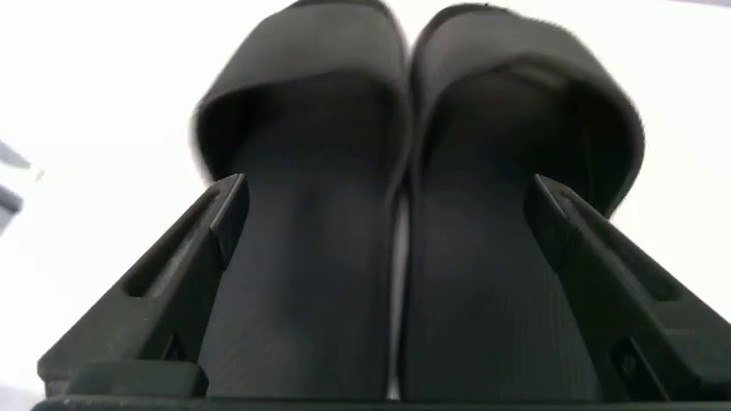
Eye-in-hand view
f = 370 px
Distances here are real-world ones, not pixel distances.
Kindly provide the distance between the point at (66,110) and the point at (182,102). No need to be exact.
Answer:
About 6 cm apart.
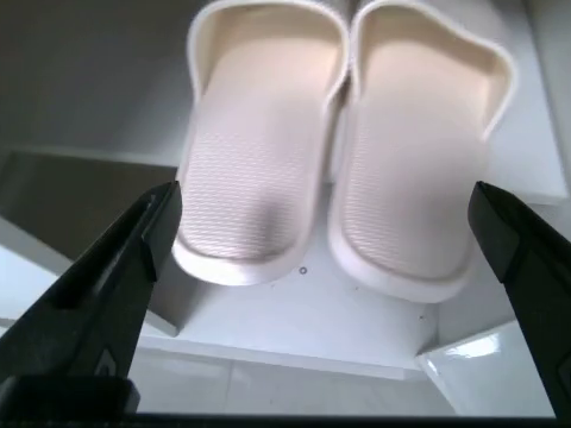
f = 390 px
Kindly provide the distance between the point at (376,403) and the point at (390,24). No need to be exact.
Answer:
About 35 cm apart.
